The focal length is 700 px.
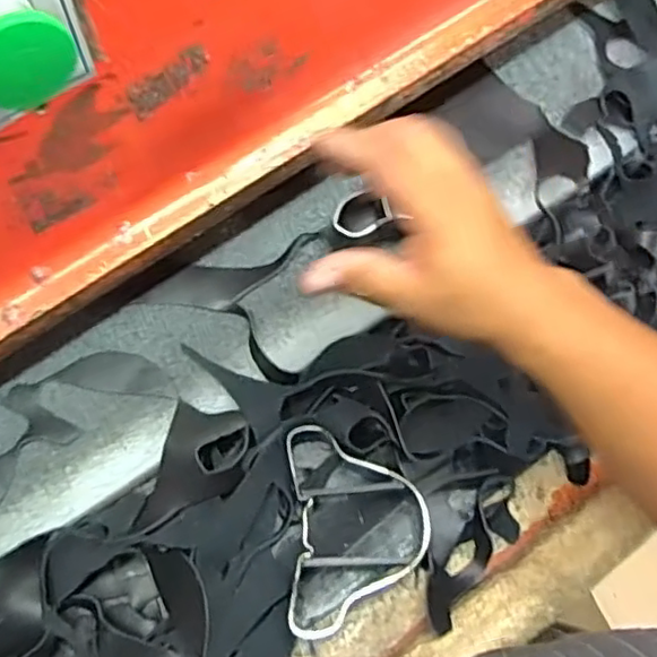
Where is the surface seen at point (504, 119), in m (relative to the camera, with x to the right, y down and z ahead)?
(0.136, -0.160, 0.559)

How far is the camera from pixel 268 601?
1.449 ft

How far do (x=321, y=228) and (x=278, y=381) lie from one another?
0.383 feet

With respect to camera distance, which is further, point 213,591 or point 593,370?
point 213,591

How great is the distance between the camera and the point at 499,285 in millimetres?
363

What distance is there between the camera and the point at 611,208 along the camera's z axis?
565 mm

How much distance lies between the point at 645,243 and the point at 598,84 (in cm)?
13.9

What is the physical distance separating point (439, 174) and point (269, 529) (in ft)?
0.826

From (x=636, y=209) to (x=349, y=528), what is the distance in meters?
0.332

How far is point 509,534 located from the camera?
1.579 feet

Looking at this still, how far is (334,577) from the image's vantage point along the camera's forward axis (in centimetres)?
46.0

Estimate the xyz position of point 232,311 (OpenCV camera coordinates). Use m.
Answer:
(-0.067, -0.011, 0.489)

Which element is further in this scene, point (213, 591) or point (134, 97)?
point (213, 591)

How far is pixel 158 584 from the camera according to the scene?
0.454 meters

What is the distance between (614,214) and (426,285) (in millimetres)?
276

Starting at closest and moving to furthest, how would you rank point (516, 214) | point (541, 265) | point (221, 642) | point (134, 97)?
point (134, 97), point (541, 265), point (221, 642), point (516, 214)

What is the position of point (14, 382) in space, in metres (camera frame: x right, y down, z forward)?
(-0.210, 0.037, 0.461)

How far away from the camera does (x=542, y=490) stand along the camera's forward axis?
493 mm

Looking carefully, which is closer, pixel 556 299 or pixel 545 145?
pixel 556 299

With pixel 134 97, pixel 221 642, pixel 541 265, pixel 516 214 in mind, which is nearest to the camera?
pixel 134 97

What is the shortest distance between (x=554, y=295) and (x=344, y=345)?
17.4cm

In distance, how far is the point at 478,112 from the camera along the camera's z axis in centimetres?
55.6

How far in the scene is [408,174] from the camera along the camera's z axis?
35.8 cm
